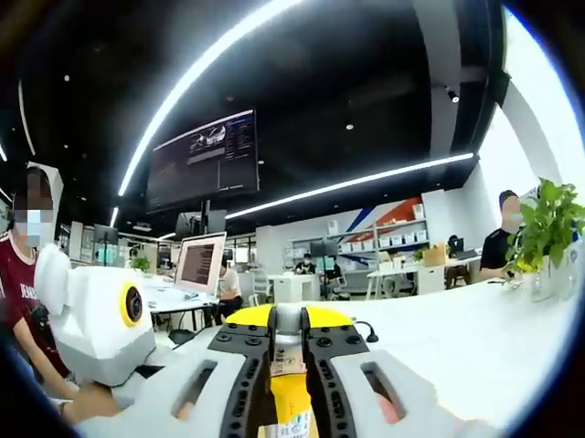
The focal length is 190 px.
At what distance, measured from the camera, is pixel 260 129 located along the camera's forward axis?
257.0 centimetres

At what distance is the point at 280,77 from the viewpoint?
175.4cm

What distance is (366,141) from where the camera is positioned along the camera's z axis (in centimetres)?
285.4

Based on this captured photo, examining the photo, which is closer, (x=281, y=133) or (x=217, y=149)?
(x=217, y=149)

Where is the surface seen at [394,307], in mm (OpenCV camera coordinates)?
(466, 400, 704)

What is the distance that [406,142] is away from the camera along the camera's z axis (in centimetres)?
277.1

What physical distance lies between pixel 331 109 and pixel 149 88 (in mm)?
2328

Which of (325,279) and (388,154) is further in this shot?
(325,279)

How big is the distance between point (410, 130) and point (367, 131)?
0.78 metres

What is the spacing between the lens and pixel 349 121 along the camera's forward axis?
2.17m

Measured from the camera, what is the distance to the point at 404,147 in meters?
2.89

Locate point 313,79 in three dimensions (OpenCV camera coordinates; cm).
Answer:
(27.6, -160.7, 179.9)

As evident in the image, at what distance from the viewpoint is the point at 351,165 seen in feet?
11.64

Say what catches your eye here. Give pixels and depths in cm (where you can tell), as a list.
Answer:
- green plant (547, 228)
- white cap (287, 321): 10.5 cm

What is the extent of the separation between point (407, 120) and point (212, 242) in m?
3.07

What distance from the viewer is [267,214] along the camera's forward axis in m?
5.56

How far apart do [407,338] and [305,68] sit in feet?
7.71

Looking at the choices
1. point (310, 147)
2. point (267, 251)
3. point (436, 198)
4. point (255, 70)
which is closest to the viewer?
point (255, 70)
